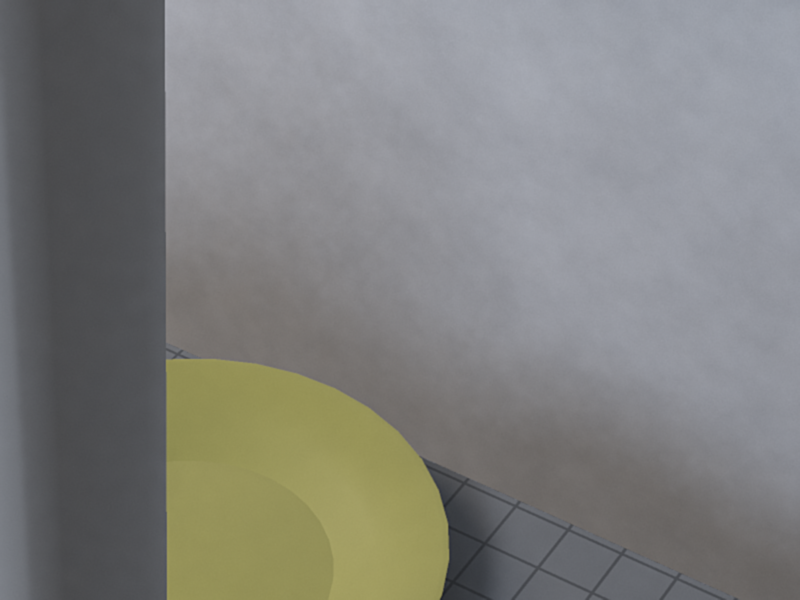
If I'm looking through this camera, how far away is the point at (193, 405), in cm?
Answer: The point at (193, 405) sits about 107.9 centimeters away.
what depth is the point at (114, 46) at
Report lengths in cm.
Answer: It's about 38.7 centimeters away.
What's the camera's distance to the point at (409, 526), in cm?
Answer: I'd say 101.6 centimeters.
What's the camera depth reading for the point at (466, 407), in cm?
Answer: I'd estimate 138.0 centimeters.
